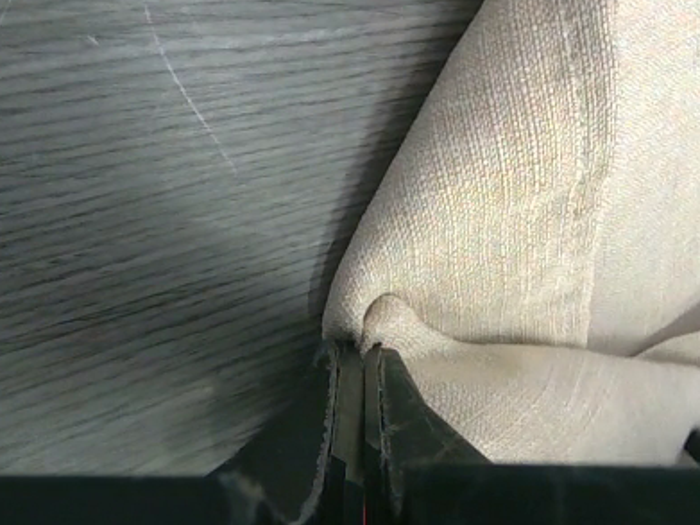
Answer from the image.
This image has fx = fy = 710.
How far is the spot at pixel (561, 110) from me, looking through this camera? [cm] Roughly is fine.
14 cm

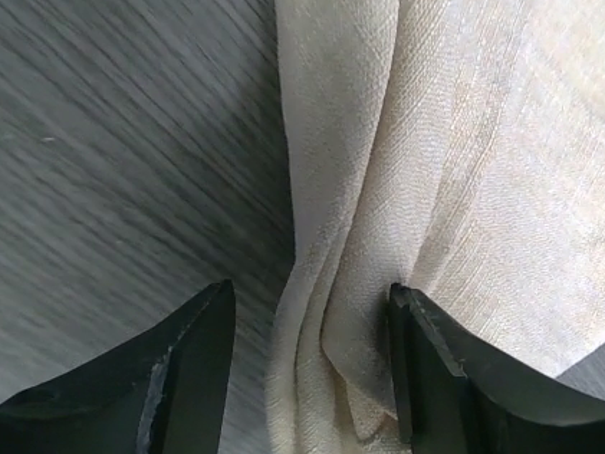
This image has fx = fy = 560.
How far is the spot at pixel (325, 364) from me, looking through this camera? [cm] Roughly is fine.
15 cm

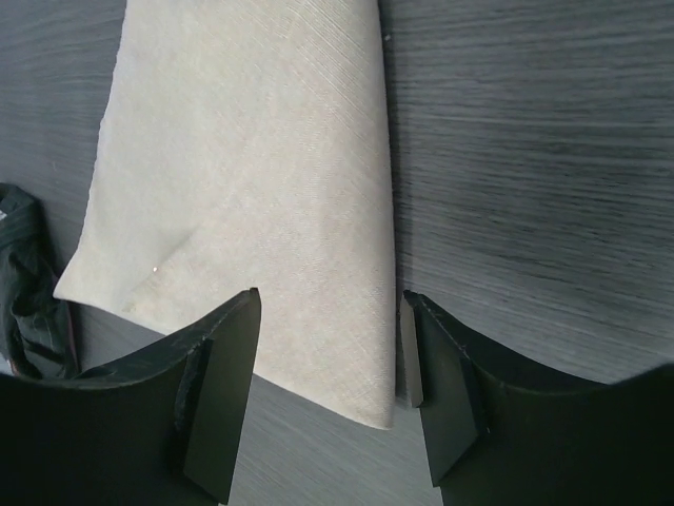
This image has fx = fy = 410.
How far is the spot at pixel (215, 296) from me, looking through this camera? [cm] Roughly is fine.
28 cm

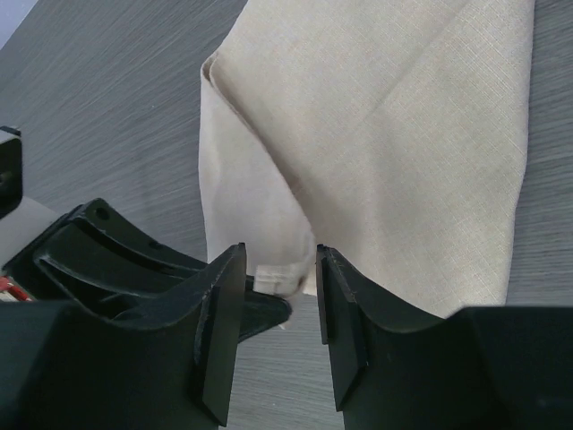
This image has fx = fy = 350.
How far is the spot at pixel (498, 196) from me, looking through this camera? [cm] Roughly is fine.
20 cm

